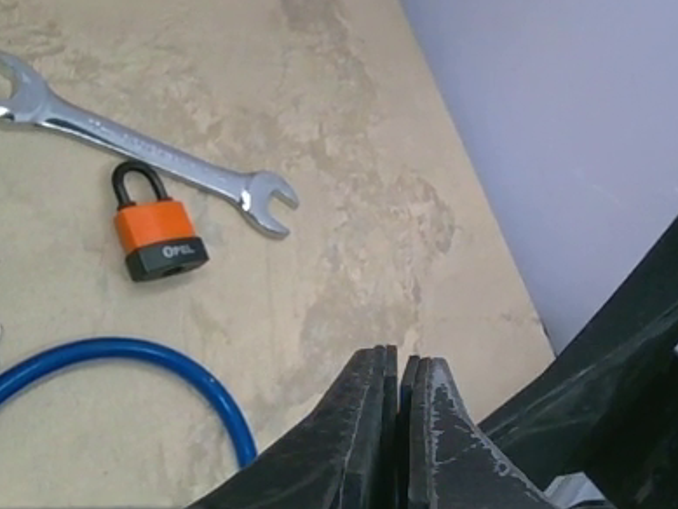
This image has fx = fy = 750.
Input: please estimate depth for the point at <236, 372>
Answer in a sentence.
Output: The estimated depth of the point at <236, 372> from the camera is 19.1 in.
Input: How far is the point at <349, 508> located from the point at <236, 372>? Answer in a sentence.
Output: As the crow flies, the point at <349, 508> to the point at <236, 372> is 16.3 in.
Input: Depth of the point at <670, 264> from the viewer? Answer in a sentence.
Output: From the look of it, the point at <670, 264> is 7.9 in from the camera.
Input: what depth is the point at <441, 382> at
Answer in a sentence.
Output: The point at <441, 382> lies at roughly 4.7 in from the camera.
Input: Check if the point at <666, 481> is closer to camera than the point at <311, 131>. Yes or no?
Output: yes
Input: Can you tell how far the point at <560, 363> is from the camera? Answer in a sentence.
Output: The depth at the point at <560, 363> is 7.5 in.
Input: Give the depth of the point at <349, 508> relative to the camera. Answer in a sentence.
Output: The distance from the camera to the point at <349, 508> is 3.1 in.
